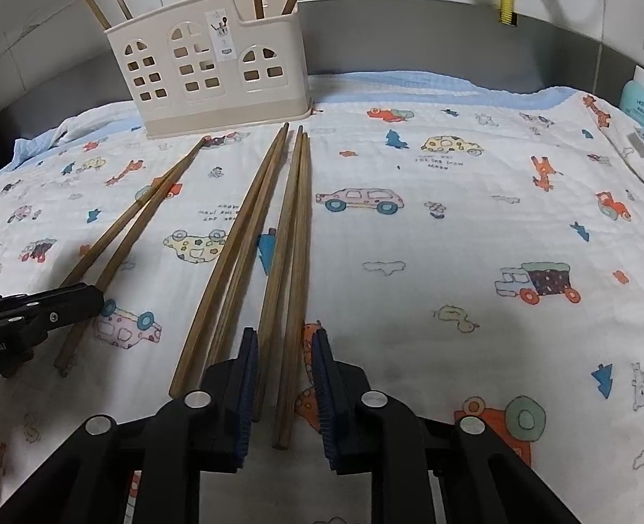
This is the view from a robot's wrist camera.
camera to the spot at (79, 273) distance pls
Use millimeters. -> 184 mm.
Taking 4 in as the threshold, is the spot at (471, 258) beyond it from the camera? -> Yes.
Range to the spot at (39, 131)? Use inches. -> 15.3 in.
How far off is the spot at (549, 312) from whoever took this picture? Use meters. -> 0.142 m.
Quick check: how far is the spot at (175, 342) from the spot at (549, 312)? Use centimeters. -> 19.5 cm.
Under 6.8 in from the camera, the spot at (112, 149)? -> No.
